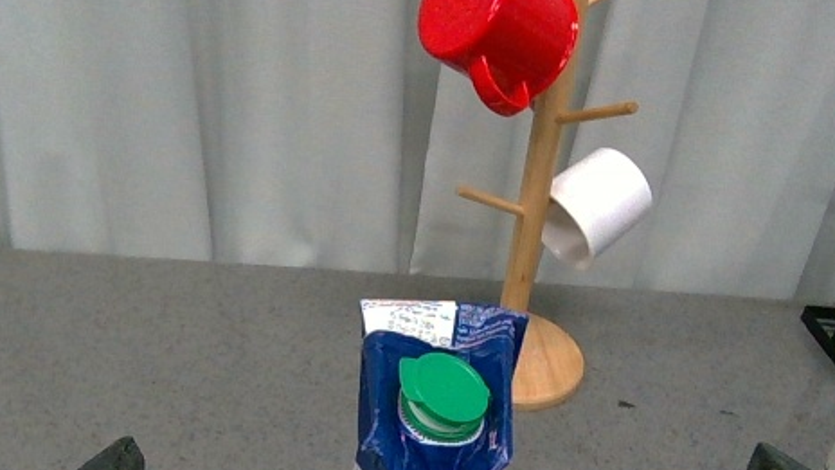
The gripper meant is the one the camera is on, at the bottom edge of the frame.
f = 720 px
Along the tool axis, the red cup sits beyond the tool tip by 343 mm.
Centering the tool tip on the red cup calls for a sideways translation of 57 mm to the right.
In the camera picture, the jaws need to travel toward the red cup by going up.
